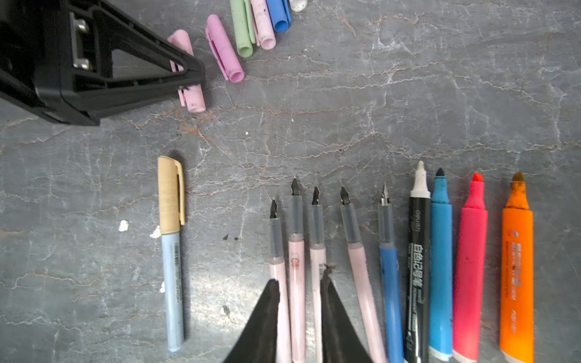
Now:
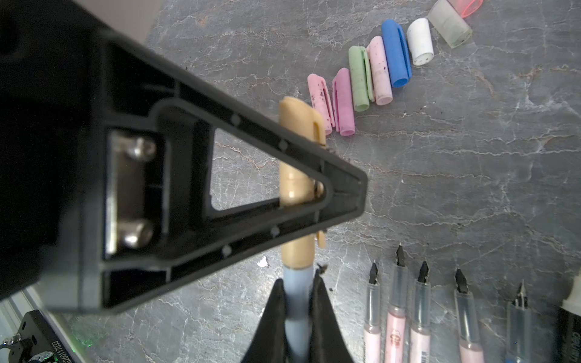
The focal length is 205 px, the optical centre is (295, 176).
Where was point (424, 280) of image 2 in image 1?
[316, 203]
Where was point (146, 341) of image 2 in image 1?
out of view
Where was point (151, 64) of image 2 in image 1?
moved
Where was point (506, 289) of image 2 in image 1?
[376, 195]
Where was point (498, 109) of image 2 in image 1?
[360, 50]
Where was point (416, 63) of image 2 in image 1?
[294, 9]
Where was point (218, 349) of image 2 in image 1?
[110, 349]
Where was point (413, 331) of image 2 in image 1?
[311, 250]
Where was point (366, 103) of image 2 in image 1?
[248, 46]
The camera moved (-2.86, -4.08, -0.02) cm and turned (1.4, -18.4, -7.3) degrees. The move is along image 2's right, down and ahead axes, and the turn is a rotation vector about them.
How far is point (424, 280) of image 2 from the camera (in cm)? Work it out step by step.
Match in image 1: (316, 203)
Lens distortion: small, but non-square pixels can throw off triangulation
Estimated depth ≈ 14.6 cm
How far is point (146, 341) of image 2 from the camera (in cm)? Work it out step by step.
Match in image 1: out of view, so can't triangulate
Estimated depth ≈ 22.9 cm
